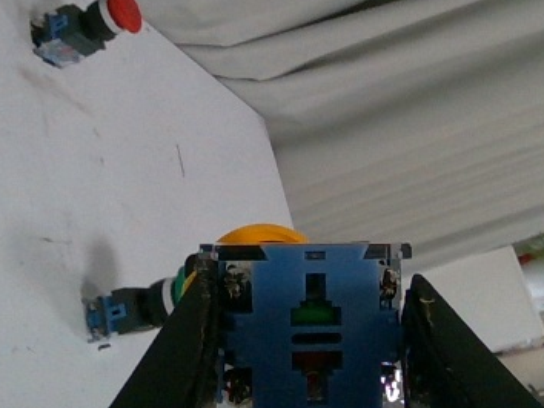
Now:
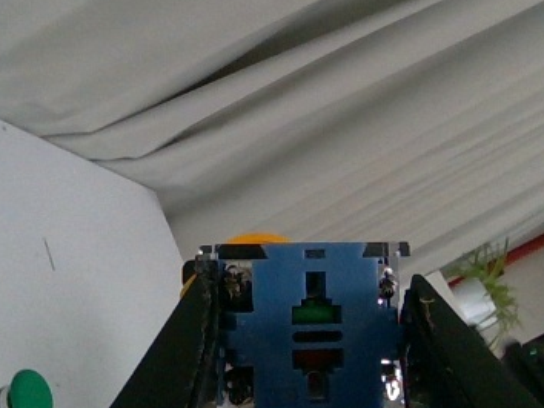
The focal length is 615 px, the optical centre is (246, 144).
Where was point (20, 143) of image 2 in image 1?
[160, 47]
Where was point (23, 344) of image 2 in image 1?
[159, 242]
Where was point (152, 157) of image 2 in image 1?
[275, 82]
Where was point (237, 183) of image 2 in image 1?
[346, 122]
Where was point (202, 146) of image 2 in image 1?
[327, 78]
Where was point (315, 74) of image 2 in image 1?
[462, 19]
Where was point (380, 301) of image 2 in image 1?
on the gripper
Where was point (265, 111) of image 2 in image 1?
[401, 50]
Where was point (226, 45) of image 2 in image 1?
out of view
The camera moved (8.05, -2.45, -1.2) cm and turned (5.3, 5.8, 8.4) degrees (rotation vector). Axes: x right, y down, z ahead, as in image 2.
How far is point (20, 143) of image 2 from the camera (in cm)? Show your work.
Same point in image 1: (160, 47)
Lens distortion: small
With the camera's turn undone = (160, 47) rotated by (-5.3, -5.8, -8.4) degrees = (87, 121)
Disparity in x = 87 − 20 = 67 px
Pixels from centre = 87 − 246 = -159 px
Depth = (focal length × move right − pixels from centre × move ahead) / disparity = (615 × 8.05 − (-159) × (-1.2)) / 67 = (4950.75 − 190.8) / 67 = 4759.95 / 67 = 71.0 cm
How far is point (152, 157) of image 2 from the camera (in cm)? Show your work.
Same point in image 1: (275, 82)
Lens distortion: small
With the camera's turn undone = (275, 82) rotated by (-5.3, -5.8, -8.4) degrees = (208, 140)
Disparity in x = 208 − 152 = 56 px
Pixels from centre = 208 − 246 = -38 px
Depth = (focal length × move right − pixels from centre × move ahead) / disparity = (615 × 8.05 − (-38) × (-1.2)) / 56 = (4950.75 − 45.6) / 56 = 4905.15 / 56 = 87.6 cm
